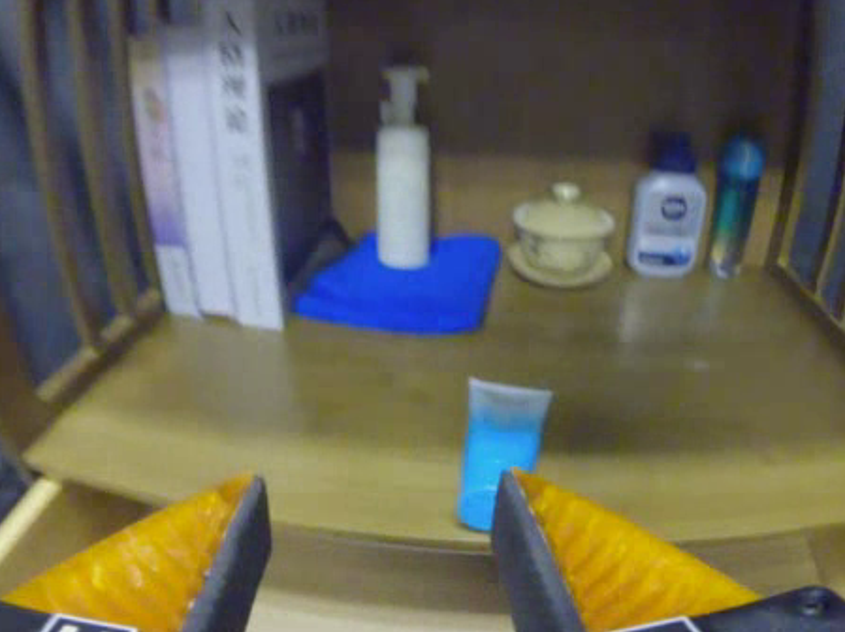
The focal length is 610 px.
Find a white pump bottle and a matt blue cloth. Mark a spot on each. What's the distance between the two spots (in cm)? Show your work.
White pump bottle: at (399, 136), depth ≈ 47.6 cm
Matt blue cloth: at (424, 300), depth ≈ 43.7 cm
Offset in the image plane ≈ 14.6 cm
Depth offset = 47.6 - 43.7 = 3.9 cm
Straight-line distance = sqrt(offset in the image plane^2 + depth offset^2) = sqrt(14.6^2 + 3.9^2) = 15.1 cm
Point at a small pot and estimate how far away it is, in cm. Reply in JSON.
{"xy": [558, 224], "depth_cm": 45.7}
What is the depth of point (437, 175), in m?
0.529
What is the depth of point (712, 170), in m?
0.481
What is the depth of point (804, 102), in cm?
42.5
